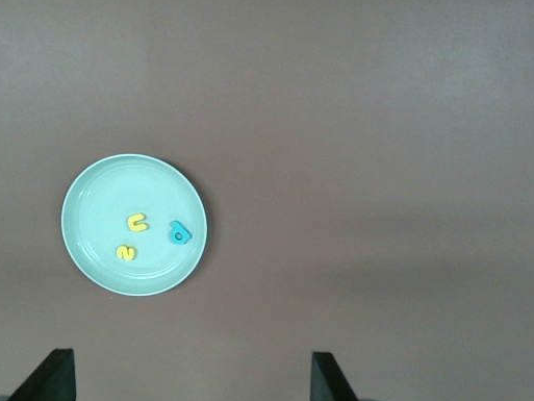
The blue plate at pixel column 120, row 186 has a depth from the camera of 554 mm.
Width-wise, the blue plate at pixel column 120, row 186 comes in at 200 mm.
